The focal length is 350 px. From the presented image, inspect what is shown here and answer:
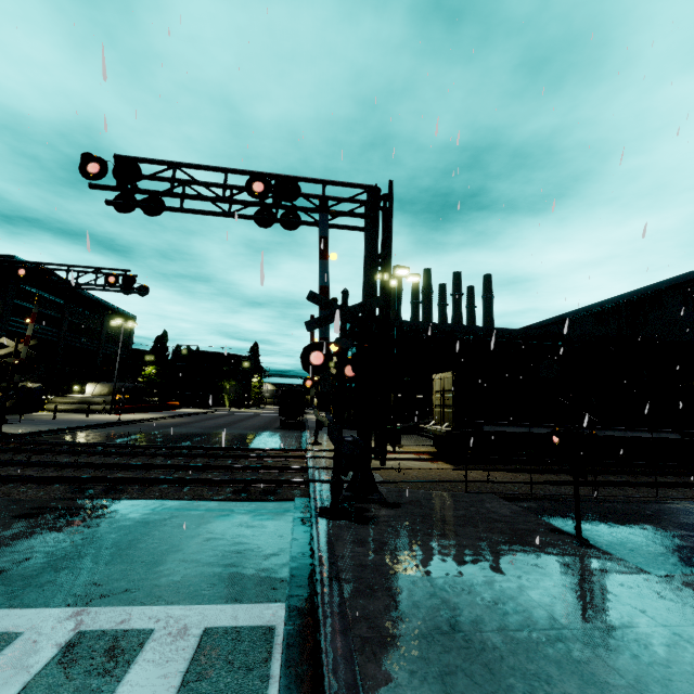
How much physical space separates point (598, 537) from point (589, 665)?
559cm

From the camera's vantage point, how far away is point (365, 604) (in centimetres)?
431

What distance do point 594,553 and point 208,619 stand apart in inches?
254

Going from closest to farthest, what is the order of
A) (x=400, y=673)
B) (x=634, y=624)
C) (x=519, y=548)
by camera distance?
(x=400, y=673) < (x=634, y=624) < (x=519, y=548)

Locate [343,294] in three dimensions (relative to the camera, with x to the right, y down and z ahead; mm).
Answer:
(-92, -1271, 8383)

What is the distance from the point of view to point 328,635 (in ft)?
12.0

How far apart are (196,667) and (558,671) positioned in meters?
3.58

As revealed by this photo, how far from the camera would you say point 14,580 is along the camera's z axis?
16.3 feet

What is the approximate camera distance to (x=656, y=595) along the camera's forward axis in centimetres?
485

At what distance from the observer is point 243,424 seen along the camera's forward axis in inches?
1394

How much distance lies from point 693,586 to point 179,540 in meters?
8.45

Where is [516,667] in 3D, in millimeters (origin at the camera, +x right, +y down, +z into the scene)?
(1652, 3118, 3377)

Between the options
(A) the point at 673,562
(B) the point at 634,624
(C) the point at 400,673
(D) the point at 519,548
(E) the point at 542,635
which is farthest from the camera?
(A) the point at 673,562

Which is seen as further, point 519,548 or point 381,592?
point 519,548

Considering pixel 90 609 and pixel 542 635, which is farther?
pixel 90 609

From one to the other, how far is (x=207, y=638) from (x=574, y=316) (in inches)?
2060

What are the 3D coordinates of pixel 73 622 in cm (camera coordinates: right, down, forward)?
(-325, 327, 412)

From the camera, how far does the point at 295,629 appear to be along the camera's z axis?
13.4 ft

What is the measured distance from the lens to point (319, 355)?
7.89m

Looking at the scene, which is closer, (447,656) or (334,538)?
(447,656)

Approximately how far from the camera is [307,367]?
25.7ft

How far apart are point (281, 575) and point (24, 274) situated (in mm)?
20135

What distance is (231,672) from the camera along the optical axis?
349 cm
